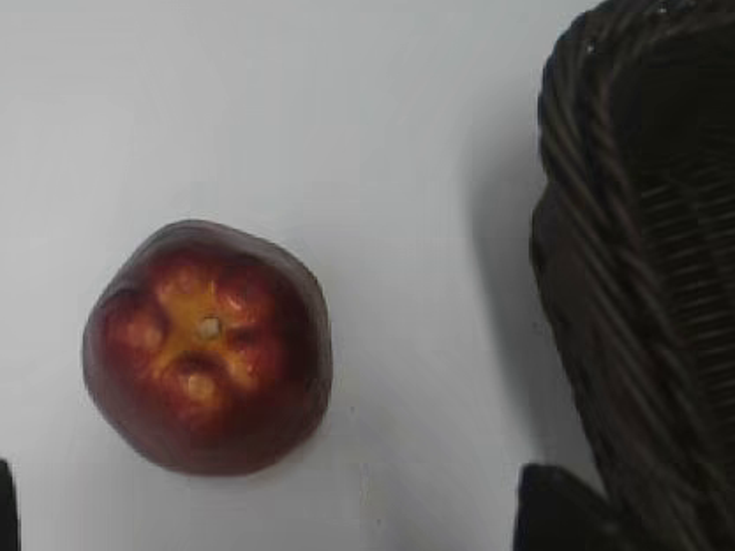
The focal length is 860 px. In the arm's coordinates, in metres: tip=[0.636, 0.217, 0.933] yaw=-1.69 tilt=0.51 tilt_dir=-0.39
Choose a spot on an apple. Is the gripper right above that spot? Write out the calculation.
Apple: at (207, 349)
Spot straight below the gripper: (193, 459)
Gap right in the image ~ 0.003 m
Gap up in the image ~ 0.029 m
Image right, in the arm's axes = (cos(yaw), sin(yaw)) = (cos(-1.69), sin(-1.69)) = (-0.119, -0.993)
Image up, in the arm's axes = (-sin(yaw), cos(yaw)) = (0.993, -0.119)
Move = gap right * image right + gap up * image up = 0.003 * (-0.119, -0.993) + 0.029 * (0.993, -0.119) = (0.028, -0.006) m
Goal = tip + move = (0.636, 0.217) + (0.028, -0.006) = (0.664, 0.211) m
Length of the move = sqrt(0.028**2 + (-0.006)**2) = 0.029 m
Lined up (within 0.02 m)? 0.029 >= 0.02, so no
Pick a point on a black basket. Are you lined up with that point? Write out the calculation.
Black basket: at (670, 252)
Spot straight below the gripper: (193, 459)
Gap right in the image ~ 0.179 m
Gap up in the image ~ 0.070 m
Image right, in the arm's axes = (cos(yaw), sin(yaw)) = (cos(-1.69), sin(-1.69)) = (-0.119, -0.993)
Image up, in the arm's axes = (-sin(yaw), cos(yaw)) = (0.993, -0.119)
Move = gap right * image right + gap up * image up = 0.179 * (-0.119, -0.993) + 0.070 * (0.993, -0.119) = (0.048, -0.186) m
Goal = tip + move = (0.636, 0.217) + (0.048, -0.186) = (0.684, 0.031) m
Length of the move = sqrt(0.048**2 + (-0.186)**2) = 0.192 m
Lined up (within 0.02 m)? 0.192 >= 0.02, so no
